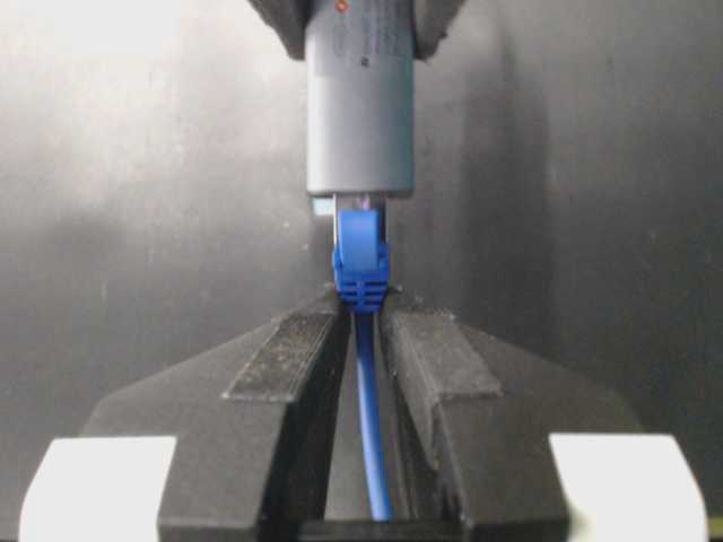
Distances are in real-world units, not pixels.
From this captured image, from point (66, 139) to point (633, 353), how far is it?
207mm

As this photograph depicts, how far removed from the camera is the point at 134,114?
0.855ft

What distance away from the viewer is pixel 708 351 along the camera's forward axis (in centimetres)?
23.2

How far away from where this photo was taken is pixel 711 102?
9.62 inches

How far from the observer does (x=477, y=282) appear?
0.241 m

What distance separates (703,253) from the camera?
0.237 meters

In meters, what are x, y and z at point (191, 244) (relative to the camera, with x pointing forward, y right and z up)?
(0.251, -0.057, 0.013)

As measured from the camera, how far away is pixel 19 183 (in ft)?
0.852

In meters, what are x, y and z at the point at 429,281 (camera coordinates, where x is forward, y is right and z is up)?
(0.242, 0.024, 0.000)

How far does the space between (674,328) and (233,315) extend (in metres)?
0.143

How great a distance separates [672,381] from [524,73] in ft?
0.369

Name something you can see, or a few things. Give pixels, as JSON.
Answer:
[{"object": "thin blue cable", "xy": [368, 429]}]

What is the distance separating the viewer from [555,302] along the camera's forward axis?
238 mm

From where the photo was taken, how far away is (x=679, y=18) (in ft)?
0.819

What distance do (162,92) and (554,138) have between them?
0.138 meters
